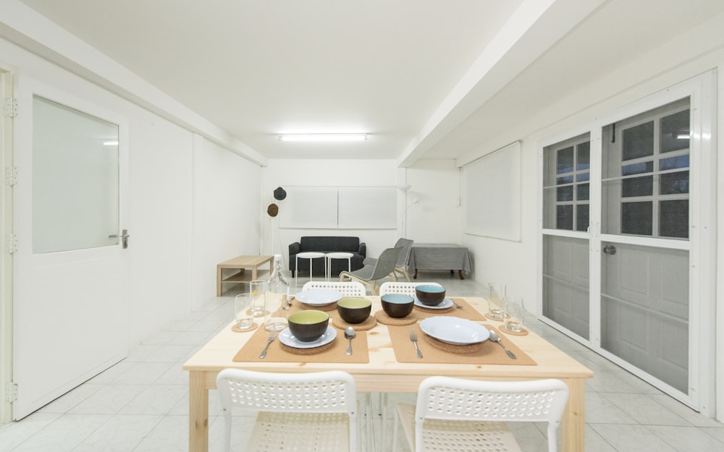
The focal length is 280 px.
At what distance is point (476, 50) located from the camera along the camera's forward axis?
2.13m

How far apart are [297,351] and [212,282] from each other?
358cm

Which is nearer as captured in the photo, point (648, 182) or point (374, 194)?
point (648, 182)

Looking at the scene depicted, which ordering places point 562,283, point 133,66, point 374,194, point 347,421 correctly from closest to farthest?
point 347,421, point 133,66, point 562,283, point 374,194

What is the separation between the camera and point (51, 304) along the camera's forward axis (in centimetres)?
187

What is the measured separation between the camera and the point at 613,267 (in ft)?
8.13

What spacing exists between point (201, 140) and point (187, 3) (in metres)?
2.28

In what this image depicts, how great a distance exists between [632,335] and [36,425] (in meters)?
4.19

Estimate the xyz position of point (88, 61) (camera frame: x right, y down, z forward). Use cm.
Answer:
(-197, -118, 205)

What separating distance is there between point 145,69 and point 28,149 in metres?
1.09

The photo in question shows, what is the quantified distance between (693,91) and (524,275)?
2.42 m

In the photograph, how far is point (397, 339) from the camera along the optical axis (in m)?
1.18

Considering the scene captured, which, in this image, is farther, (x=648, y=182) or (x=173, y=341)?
(x=173, y=341)

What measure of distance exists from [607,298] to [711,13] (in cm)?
210

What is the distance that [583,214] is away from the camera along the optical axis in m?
2.77

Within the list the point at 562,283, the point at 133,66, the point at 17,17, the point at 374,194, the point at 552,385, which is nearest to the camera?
the point at 552,385

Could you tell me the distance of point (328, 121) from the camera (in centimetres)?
372

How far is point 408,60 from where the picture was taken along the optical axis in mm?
2254

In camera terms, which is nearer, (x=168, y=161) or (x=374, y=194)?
(x=168, y=161)

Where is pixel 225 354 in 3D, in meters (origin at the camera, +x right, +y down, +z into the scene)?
(-0.50, 0.48, 1.05)

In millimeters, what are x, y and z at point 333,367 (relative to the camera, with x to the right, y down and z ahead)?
(-98, 486, 979)

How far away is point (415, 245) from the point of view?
5680 millimetres

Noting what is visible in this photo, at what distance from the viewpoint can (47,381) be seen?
186cm
